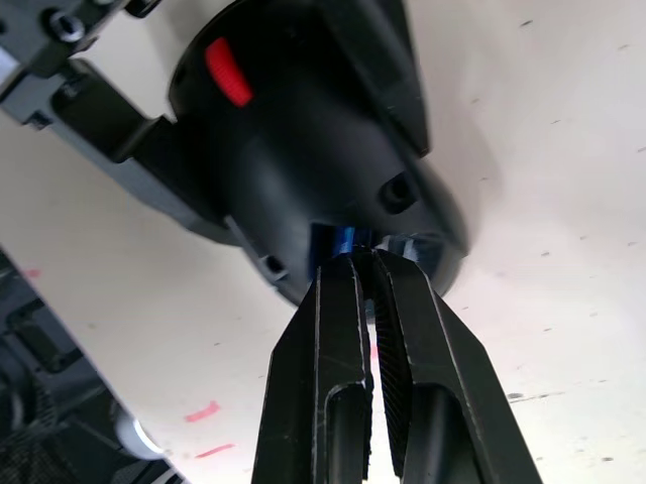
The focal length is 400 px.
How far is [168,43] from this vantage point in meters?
0.13

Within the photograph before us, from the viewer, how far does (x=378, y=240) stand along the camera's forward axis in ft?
0.34

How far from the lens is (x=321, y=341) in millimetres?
64

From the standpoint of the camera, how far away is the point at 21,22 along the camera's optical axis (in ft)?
0.26

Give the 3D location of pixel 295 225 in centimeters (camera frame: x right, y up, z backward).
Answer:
(-0.7, 0.4, -10.7)

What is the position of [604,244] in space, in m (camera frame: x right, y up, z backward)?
(0.086, -0.001, -0.115)

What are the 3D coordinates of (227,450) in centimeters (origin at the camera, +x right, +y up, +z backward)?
(-4.5, -10.4, -19.1)

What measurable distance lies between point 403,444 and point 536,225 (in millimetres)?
85

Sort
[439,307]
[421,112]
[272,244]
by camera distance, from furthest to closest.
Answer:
[272,244] → [421,112] → [439,307]

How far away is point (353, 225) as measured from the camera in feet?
0.33

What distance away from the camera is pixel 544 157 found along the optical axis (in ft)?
0.36

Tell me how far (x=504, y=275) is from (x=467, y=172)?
36 millimetres

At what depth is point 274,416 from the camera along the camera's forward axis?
0.185ft

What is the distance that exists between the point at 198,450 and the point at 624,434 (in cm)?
18.3

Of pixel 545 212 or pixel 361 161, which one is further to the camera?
pixel 545 212

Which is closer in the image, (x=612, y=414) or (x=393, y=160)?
(x=393, y=160)

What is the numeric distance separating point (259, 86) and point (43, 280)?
15.0 cm

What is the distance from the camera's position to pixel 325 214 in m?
0.10

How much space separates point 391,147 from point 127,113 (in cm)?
7.4

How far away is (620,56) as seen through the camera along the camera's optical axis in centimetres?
9.9

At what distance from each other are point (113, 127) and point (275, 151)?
44mm

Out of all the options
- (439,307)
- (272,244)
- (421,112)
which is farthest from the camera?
(272,244)

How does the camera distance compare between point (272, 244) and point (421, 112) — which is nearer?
point (421, 112)
